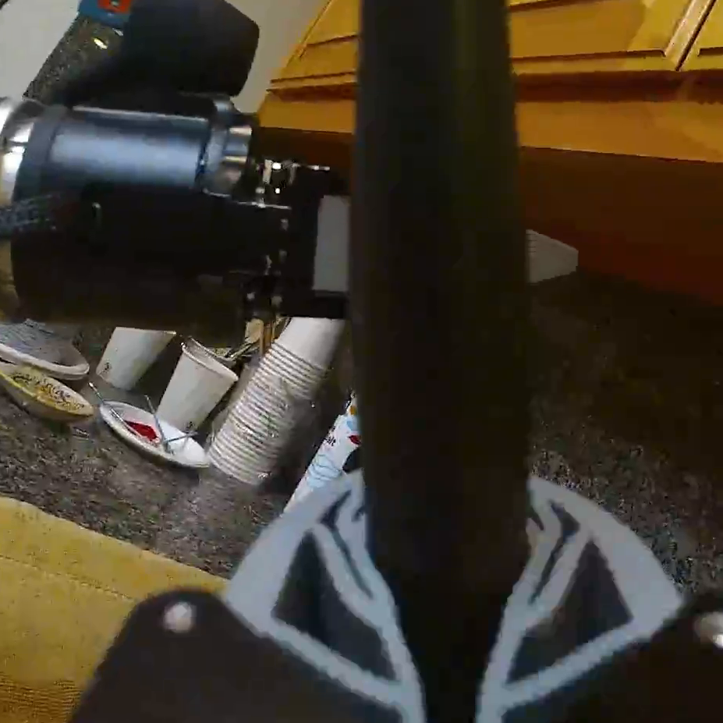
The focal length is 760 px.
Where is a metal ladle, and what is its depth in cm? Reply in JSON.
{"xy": [431, 142], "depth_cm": 8.0}
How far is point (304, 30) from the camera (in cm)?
124.7
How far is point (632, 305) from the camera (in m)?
0.85
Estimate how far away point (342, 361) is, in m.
1.08
